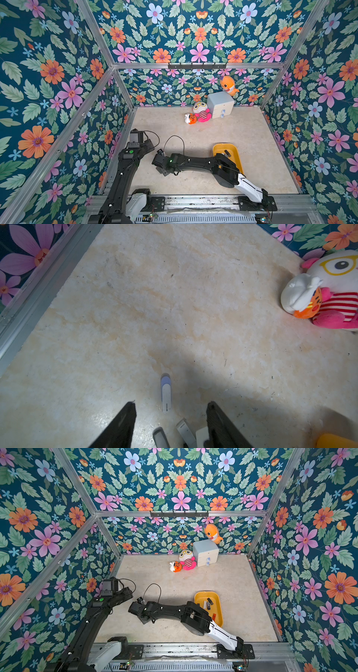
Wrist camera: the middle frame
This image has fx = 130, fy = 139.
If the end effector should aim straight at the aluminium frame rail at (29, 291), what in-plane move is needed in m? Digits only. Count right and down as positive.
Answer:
[-0.269, -0.052]
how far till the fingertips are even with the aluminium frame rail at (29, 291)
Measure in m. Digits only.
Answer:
0.180
